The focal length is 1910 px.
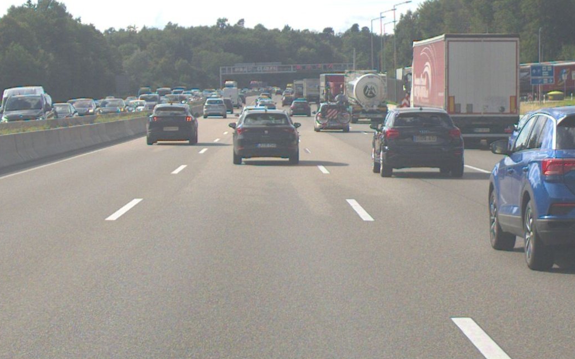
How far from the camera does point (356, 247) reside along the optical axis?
20673mm

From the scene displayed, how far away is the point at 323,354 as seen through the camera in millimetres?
11891

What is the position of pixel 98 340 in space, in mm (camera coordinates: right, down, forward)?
(-1235, 1048, 12504)

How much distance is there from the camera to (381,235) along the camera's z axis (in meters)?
22.7

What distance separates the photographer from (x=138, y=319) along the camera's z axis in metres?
13.8

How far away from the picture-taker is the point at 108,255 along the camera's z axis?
1946 centimetres

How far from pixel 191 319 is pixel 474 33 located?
167ft

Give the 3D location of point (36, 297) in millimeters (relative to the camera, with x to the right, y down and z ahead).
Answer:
(-1995, 935, 15202)

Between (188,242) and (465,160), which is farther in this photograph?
(465,160)

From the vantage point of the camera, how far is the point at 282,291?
15.8 m

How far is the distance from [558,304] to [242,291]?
2673mm

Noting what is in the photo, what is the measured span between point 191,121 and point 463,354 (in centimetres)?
6013

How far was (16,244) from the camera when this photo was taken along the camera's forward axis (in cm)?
2120

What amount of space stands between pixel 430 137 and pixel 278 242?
59.7 ft

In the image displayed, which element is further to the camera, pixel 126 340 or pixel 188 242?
pixel 188 242

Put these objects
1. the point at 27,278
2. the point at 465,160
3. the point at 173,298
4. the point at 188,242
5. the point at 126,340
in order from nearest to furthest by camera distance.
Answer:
the point at 126,340
the point at 173,298
the point at 27,278
the point at 188,242
the point at 465,160

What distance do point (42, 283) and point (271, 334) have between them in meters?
4.07

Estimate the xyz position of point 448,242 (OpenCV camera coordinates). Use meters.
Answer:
(1.81, 0.71, 21.59)

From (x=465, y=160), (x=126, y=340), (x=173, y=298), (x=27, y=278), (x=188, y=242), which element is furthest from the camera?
(x=465, y=160)

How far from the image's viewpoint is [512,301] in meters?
15.1

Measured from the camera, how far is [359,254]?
19.8 metres

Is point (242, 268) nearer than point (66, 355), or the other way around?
point (66, 355)

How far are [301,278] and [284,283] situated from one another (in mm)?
347
